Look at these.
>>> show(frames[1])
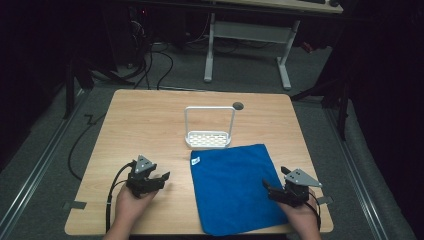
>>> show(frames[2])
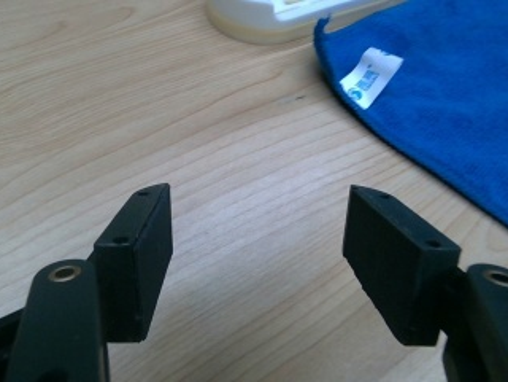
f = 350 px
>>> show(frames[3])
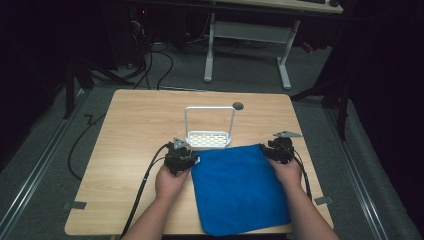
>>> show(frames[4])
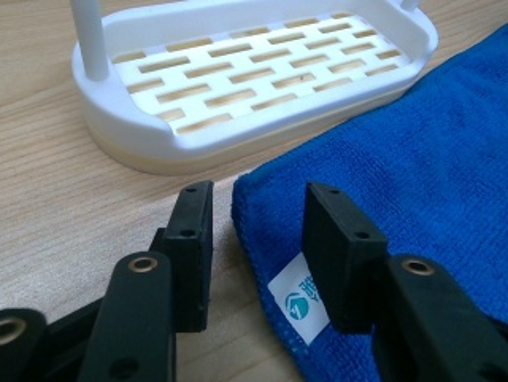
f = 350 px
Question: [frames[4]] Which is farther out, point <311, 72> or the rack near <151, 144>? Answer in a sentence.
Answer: Ranking point <311, 72> and the rack near <151, 144> by depth, the farther comes out as point <311, 72>.

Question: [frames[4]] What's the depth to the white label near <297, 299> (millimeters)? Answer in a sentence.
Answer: The z-distance from the camera to the white label near <297, 299> is 106 mm.

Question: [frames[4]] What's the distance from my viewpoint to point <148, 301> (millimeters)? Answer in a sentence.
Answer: From the lens, point <148, 301> is about 57 mm away.

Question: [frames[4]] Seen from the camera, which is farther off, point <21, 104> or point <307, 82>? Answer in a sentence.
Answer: Ranking point <21, 104> and point <307, 82> by depth, the farther comes out as point <307, 82>.

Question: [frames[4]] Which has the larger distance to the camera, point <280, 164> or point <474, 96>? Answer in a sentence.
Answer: Of point <280, 164> and point <474, 96>, the one with the larger depth is point <474, 96>.

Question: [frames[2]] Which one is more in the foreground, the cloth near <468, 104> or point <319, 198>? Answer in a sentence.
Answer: Looking at the cloth near <468, 104> and point <319, 198>, what sits nearer the lens is point <319, 198>.

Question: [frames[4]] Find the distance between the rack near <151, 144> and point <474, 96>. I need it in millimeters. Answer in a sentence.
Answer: A string stretched from the rack near <151, 144> to point <474, 96> would measure 173 mm.

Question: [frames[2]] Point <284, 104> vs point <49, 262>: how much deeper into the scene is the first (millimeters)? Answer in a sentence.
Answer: The depth offset of point <284, 104> relative to point <49, 262> is 61 mm.

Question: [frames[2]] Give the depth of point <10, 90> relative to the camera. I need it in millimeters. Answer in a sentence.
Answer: The scene depth at point <10, 90> is 162 mm.

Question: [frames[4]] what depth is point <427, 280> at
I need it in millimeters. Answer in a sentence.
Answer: The scene depth at point <427, 280> is 66 mm.

